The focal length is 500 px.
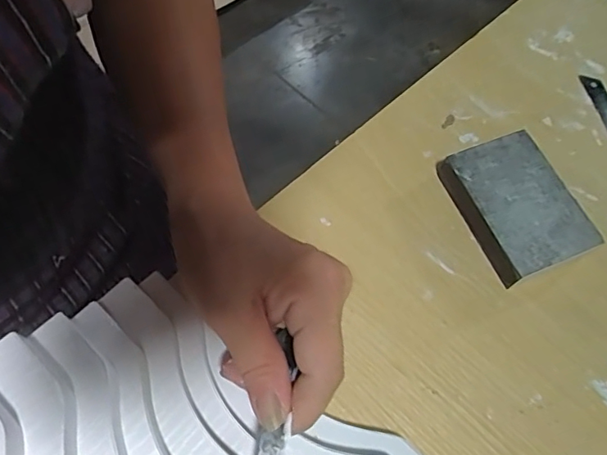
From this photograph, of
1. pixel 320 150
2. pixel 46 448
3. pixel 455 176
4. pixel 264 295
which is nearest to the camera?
pixel 46 448

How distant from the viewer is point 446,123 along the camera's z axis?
0.392m

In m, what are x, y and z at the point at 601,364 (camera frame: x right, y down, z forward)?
(0.189, 0.087, 0.319)

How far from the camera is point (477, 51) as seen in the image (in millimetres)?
443

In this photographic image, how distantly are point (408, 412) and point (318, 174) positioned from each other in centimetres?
17.1

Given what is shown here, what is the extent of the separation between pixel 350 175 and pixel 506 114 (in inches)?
5.48

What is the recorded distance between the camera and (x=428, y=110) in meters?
0.399

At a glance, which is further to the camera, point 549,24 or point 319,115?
point 319,115

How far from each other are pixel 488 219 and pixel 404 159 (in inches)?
3.10

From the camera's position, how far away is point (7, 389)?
0.629 ft

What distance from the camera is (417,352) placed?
1.038 feet

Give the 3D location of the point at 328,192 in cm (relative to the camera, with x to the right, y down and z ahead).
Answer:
(1.8, -2.5, 36.0)

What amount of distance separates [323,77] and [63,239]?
1.281 metres

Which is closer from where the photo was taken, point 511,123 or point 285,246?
point 285,246

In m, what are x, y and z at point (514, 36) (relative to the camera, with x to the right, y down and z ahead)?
(0.188, -0.170, 0.448)

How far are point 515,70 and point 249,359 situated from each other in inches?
13.81

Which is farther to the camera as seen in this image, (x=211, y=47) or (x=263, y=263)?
(x=211, y=47)

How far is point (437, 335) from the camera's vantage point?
0.322 meters

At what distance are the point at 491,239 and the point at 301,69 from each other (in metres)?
1.351

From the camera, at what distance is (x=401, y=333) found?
0.321 metres

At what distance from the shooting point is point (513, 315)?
0.331 meters

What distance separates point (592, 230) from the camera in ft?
1.089

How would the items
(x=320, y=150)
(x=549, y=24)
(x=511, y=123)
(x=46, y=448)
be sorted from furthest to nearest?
(x=320, y=150) → (x=549, y=24) → (x=511, y=123) → (x=46, y=448)
